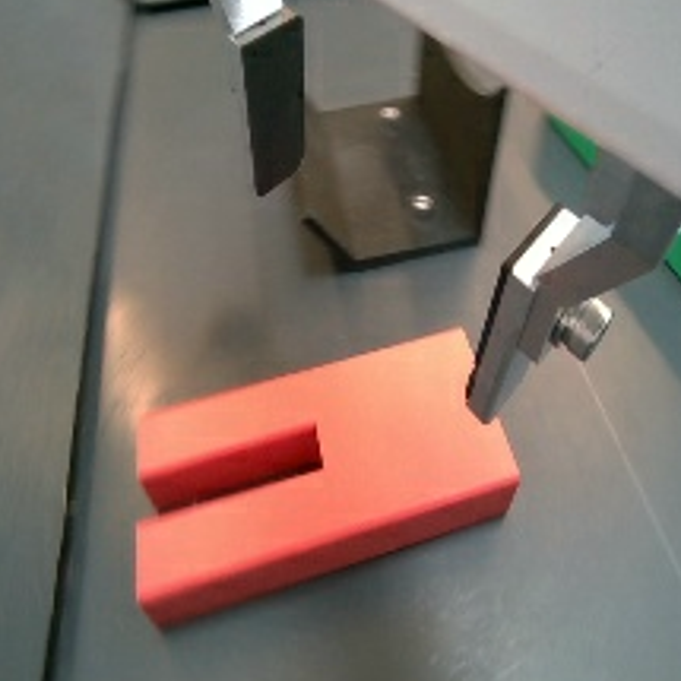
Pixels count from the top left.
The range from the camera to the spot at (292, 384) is 22.1 centimetres.
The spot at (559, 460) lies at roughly 22.6 centimetres from the camera.
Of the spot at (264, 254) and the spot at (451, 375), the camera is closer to the spot at (451, 375).
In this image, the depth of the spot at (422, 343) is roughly 23.0 centimetres.
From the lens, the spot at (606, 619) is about 19.0 centimetres away.
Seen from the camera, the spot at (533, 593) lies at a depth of 19.6 centimetres.
